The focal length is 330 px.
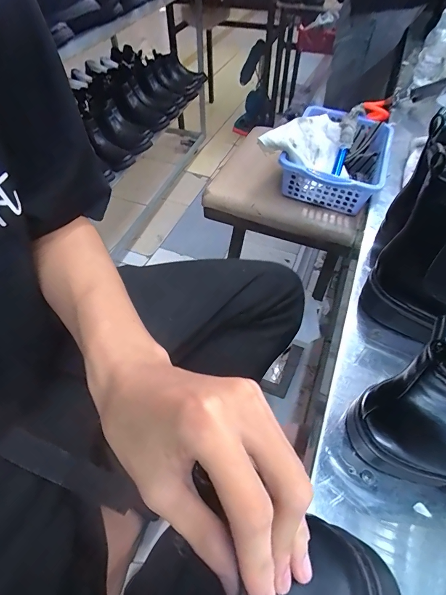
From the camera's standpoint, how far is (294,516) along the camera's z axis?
0.447ft

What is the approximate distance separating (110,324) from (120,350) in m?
0.024

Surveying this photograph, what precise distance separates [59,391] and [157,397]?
0.178m

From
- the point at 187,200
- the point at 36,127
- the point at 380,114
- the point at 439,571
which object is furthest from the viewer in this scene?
the point at 187,200

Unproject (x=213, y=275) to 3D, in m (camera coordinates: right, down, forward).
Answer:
(-0.014, -0.031, 0.457)

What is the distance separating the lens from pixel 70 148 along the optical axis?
244 millimetres

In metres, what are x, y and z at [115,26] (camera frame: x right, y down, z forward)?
(-0.333, -0.839, 1.020)

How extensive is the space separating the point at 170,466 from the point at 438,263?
0.296 meters

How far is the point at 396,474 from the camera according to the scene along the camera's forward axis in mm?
280

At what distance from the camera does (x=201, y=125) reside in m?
1.818

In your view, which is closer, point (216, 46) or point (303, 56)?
point (303, 56)

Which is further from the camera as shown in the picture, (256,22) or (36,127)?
(256,22)

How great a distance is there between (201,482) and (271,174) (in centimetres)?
56.1

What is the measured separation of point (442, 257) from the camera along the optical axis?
0.988 ft

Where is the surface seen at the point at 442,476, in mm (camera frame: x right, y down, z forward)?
(168, 138, 253)

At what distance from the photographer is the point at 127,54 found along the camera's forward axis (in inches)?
57.98

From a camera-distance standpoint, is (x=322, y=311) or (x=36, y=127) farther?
(x=322, y=311)

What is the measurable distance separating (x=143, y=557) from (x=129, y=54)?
180.1 centimetres

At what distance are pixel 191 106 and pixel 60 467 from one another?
195.0 cm

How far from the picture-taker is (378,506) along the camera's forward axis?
27.0cm

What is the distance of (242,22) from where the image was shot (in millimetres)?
1773

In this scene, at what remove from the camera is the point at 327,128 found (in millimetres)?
600

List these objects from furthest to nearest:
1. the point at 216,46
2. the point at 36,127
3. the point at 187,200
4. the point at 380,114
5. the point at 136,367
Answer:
the point at 216,46
the point at 187,200
the point at 380,114
the point at 36,127
the point at 136,367
